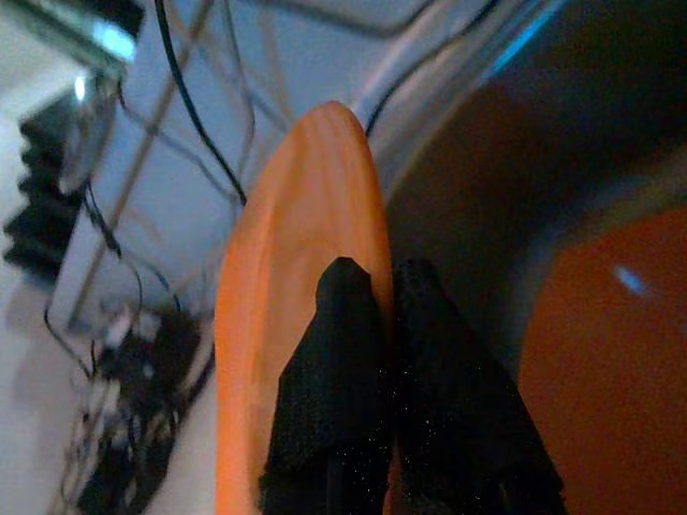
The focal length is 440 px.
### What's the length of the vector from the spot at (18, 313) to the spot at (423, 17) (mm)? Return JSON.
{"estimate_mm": 830}

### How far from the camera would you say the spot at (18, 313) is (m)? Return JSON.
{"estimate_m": 0.770}

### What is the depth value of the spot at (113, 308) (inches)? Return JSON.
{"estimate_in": 29.4}

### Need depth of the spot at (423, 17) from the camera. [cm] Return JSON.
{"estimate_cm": 36.4}

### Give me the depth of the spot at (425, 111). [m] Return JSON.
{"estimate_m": 0.366}

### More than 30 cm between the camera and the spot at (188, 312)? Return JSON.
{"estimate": true}

